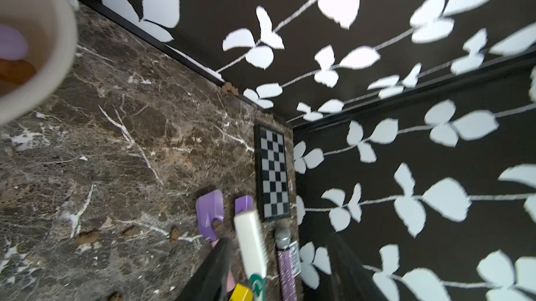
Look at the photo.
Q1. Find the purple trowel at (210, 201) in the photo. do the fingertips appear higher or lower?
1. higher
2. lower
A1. 2.

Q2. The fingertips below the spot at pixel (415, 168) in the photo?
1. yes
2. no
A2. 1.

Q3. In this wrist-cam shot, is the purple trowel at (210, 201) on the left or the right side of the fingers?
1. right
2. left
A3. 2.

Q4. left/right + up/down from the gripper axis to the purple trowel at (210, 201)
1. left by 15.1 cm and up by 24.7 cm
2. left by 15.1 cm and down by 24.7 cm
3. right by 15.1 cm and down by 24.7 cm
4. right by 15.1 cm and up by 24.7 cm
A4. 2.

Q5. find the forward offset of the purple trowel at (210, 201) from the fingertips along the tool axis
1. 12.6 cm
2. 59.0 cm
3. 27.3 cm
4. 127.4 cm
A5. 3.

